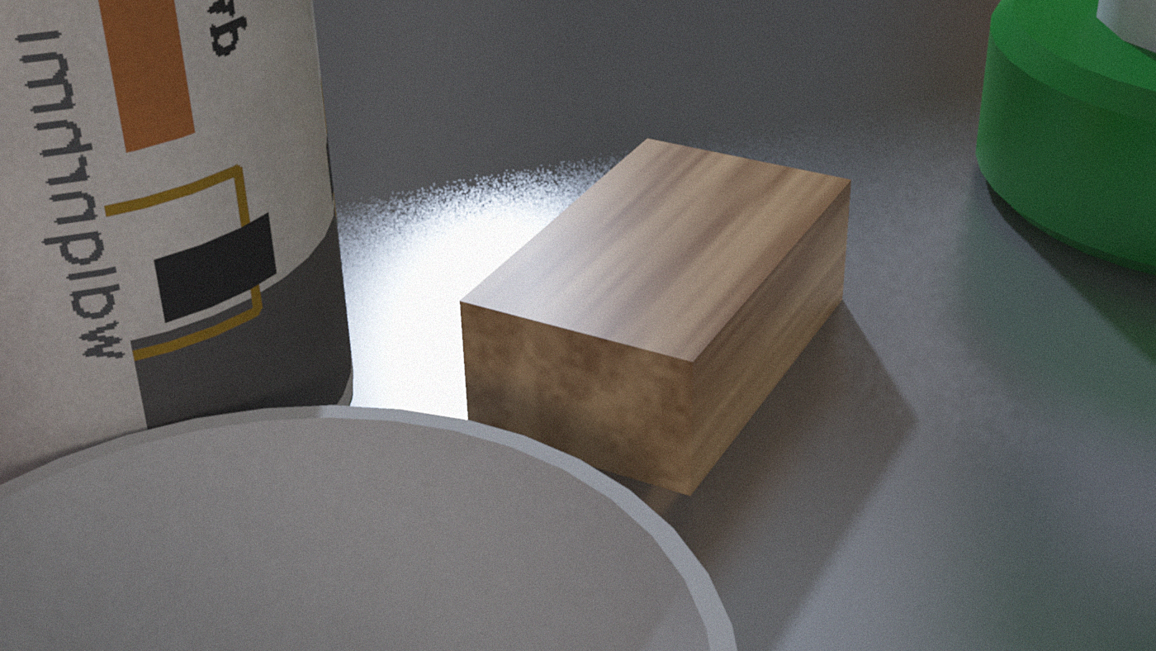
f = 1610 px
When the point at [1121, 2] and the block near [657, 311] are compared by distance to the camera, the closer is the block near [657, 311].
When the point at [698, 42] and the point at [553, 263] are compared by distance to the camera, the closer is the point at [553, 263].
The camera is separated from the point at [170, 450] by 8.5 inches.
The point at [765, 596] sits 8.8 inches from the camera.
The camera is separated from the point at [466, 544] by 8.4 inches.
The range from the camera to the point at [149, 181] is 8.0 inches.
